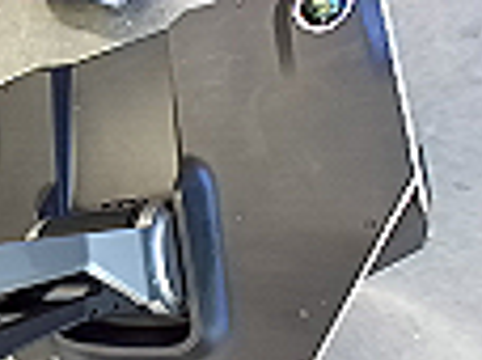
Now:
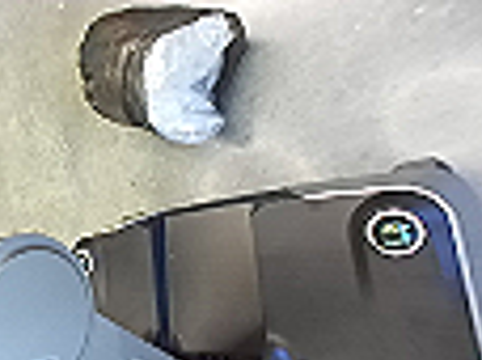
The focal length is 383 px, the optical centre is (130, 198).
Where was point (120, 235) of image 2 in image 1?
[17, 82]
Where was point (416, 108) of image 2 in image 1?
out of view
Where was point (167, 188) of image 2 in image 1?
hidden
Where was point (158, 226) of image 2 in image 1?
[62, 72]
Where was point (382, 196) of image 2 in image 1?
out of view
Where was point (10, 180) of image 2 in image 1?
out of view
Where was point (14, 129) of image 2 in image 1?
out of view
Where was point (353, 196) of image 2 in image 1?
out of view
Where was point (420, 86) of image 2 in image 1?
out of view
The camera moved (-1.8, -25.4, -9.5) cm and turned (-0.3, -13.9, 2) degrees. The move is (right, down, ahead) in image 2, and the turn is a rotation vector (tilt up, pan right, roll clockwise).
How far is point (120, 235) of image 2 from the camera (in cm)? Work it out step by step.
In image 1: (17, 82)
Lens distortion: small
Corrected for the turn = (17, 82) rotated by (0.3, 13.9, -2) degrees = (109, 87)
Parallax in y = 87 - 235 = -148 px
Pixels from centre = 87 - 198 = -111 px
Depth = (focal length × move down - pixels from centre × move ahead) / parallax = (383 × (-25.4) - (-111) × (-9.5)) / (-148) = (-9728.2 - 1054.5) / (-148) = -10782.7 / (-148) = 72.9 cm
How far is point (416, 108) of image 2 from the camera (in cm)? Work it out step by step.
In image 1: out of view, so can't triangulate
Estimated depth ≈ 64.6 cm
